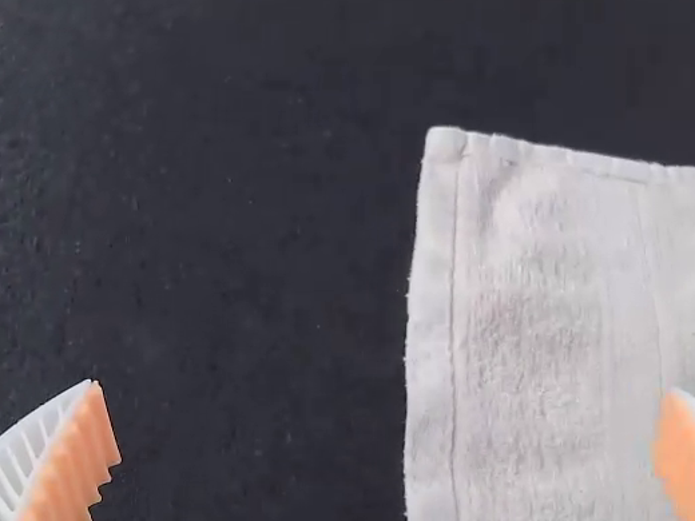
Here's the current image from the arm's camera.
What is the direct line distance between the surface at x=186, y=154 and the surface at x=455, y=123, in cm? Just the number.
9.8
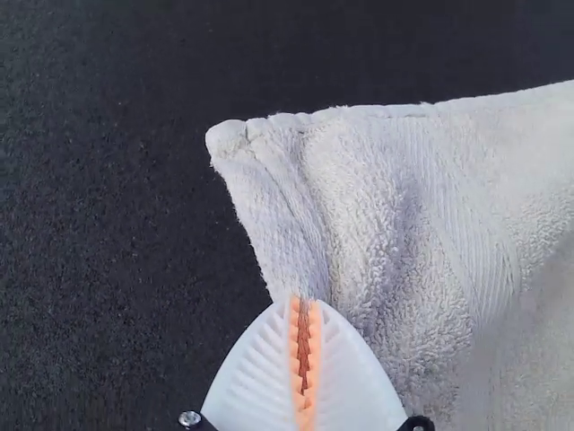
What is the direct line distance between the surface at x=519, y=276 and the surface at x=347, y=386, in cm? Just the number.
8.1
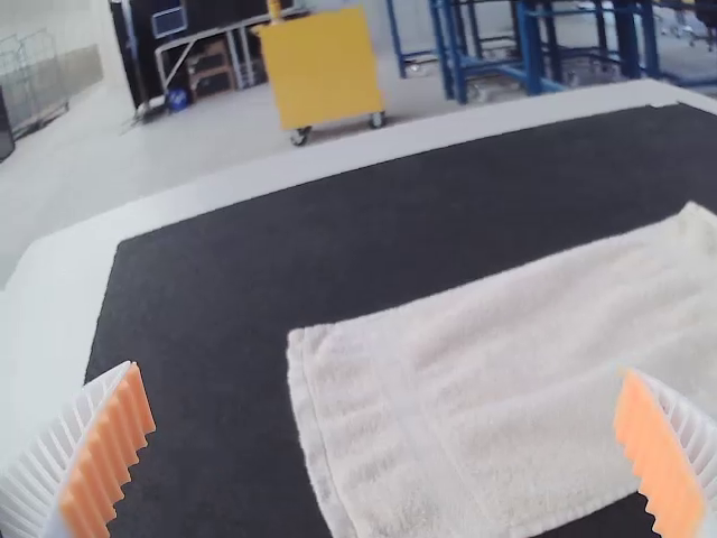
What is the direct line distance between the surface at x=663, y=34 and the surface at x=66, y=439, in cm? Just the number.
689.3
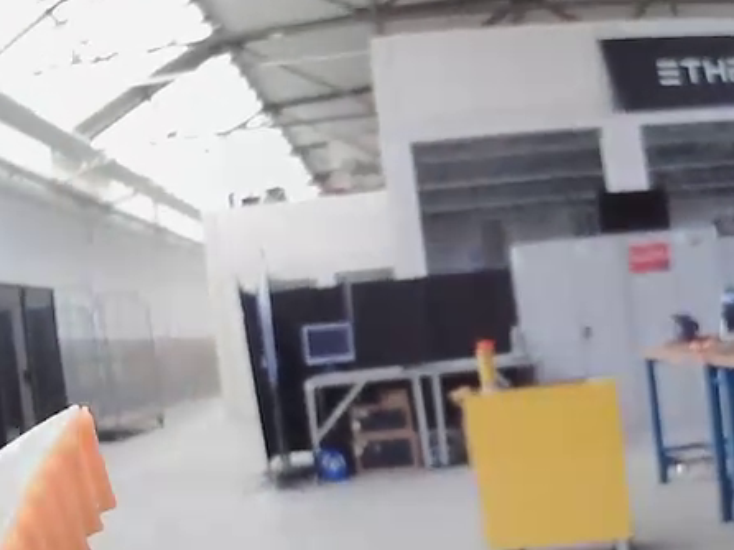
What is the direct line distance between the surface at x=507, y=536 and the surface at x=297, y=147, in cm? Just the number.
562.5
